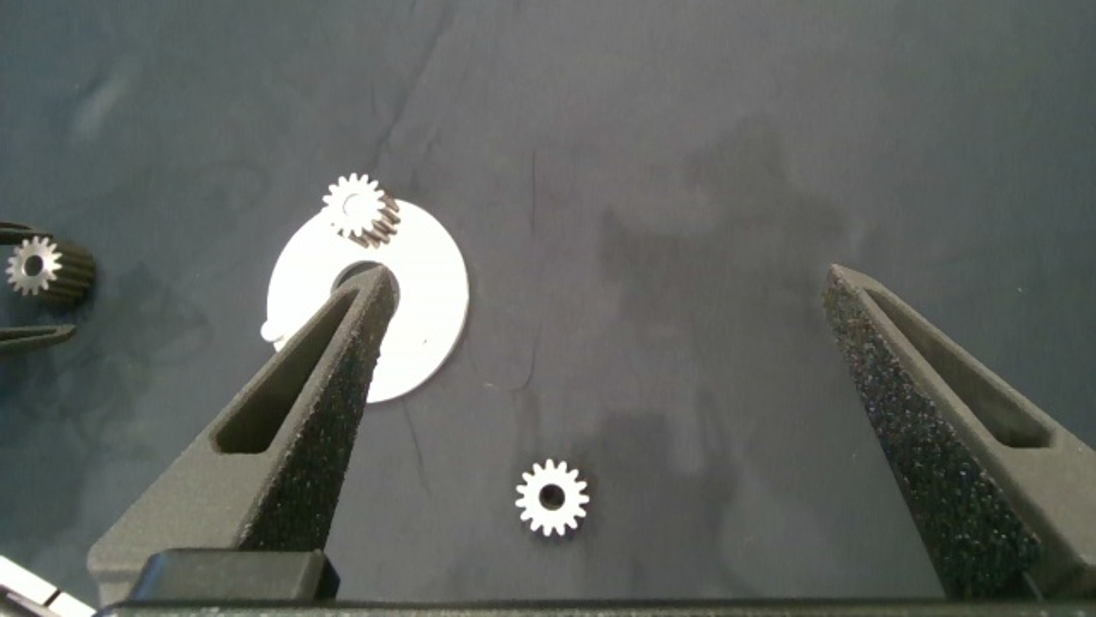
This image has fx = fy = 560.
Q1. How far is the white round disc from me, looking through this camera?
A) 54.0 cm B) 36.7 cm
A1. B)

